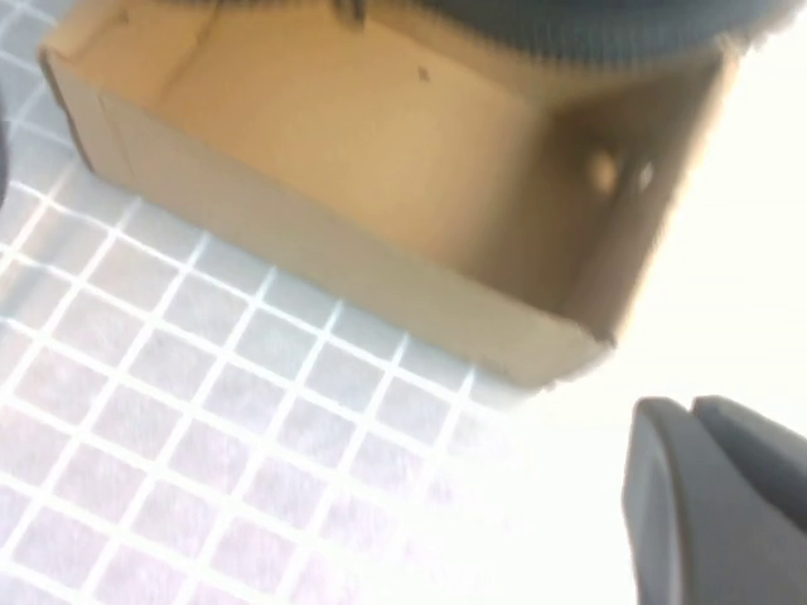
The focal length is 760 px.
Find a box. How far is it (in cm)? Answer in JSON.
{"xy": [474, 189], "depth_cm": 52.1}
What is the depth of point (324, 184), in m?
0.50
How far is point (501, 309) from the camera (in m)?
0.38
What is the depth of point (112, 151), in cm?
43.2
